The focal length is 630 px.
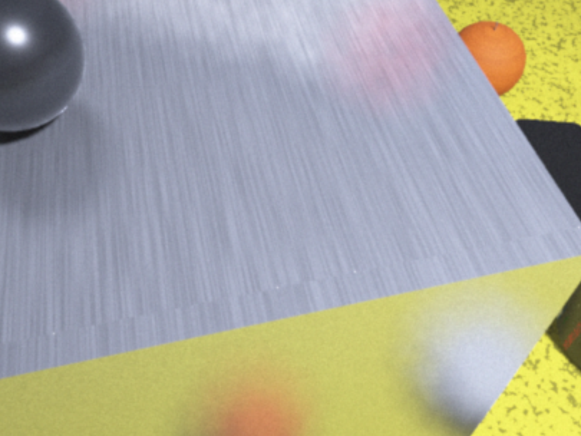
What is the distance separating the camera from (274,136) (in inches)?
9.83

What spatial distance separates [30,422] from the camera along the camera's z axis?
216 millimetres

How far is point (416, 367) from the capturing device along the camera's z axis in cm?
26.3

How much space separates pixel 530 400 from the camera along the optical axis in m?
0.47

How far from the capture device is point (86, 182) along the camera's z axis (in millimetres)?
234

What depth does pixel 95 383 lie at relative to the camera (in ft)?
0.67

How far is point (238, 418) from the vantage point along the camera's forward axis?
259mm

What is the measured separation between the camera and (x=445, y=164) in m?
0.24
